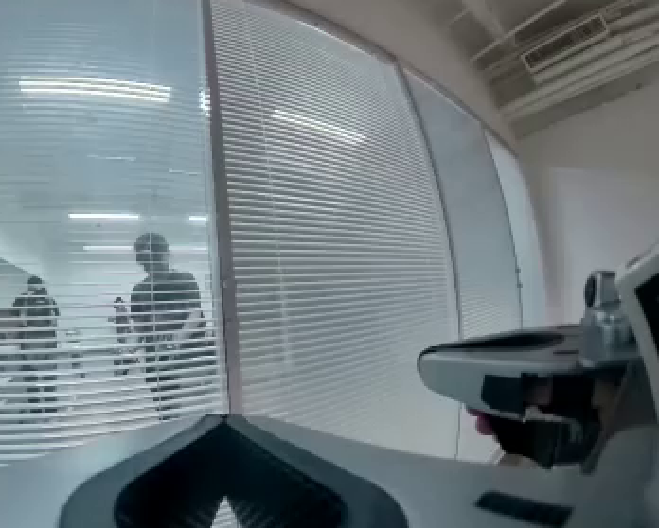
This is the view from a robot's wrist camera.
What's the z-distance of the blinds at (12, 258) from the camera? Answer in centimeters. 30.5 cm.
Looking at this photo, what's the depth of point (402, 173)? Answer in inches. 45.4 in.
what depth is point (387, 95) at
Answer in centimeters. 123.9 cm.
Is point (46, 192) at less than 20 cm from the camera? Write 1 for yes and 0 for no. 0
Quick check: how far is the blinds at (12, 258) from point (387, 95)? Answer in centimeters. 144.7 cm.
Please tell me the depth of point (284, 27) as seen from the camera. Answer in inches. 36.4 in.
